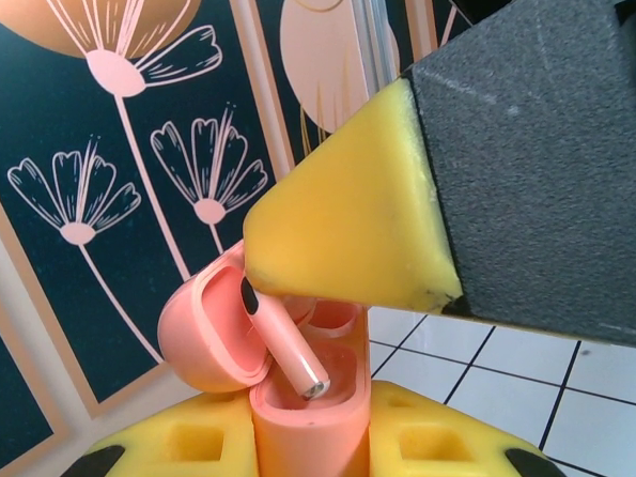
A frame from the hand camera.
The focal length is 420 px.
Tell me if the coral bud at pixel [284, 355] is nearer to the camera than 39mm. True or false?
false
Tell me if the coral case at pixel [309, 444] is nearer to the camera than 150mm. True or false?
true
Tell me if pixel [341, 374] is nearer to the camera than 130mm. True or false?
true
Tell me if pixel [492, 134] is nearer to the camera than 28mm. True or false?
false
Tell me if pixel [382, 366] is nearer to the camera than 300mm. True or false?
false
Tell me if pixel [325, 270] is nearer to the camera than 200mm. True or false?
true
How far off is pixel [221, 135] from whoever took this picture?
509mm
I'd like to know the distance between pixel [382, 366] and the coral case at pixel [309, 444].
509mm
